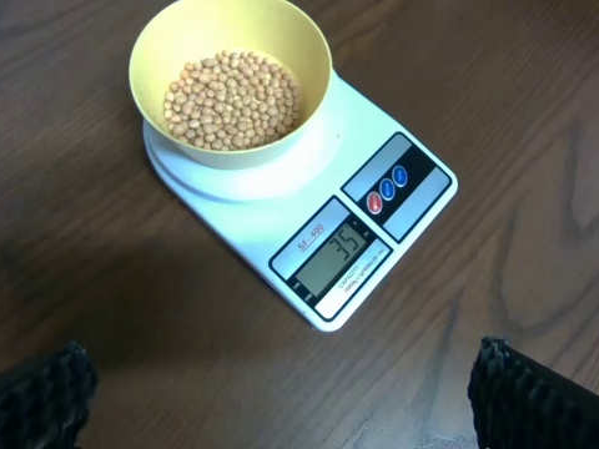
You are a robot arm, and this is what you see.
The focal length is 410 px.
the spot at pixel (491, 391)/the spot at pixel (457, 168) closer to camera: The spot at pixel (491, 391).
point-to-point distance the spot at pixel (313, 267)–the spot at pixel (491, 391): 17.5 centimetres.
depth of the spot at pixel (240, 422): 24.2 centimetres.
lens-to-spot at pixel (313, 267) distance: 26.4 centimetres.
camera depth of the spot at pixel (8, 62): 32.6 centimetres.
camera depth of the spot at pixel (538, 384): 7.8 centimetres.
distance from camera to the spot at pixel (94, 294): 26.1 centimetres.
